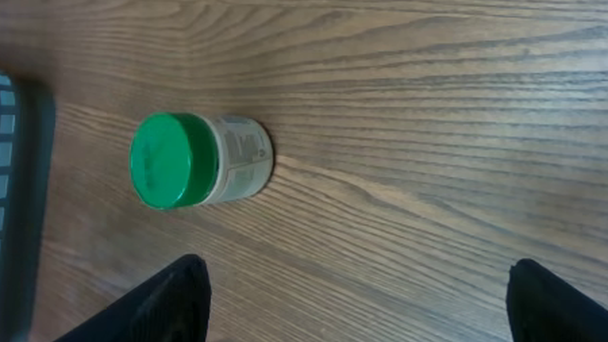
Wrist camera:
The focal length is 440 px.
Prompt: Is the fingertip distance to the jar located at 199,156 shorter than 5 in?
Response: No.

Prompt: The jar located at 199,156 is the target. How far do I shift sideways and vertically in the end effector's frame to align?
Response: 4.2 in left / 2.7 in down.

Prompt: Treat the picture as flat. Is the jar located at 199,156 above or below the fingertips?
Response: Above.

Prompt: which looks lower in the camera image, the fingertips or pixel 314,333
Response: Pixel 314,333.

